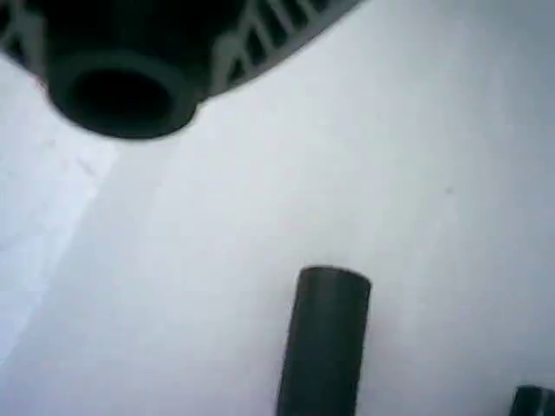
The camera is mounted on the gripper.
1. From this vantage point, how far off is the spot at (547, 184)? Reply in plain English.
The range from the camera to the spot at (547, 184) is 15.8 centimeters.
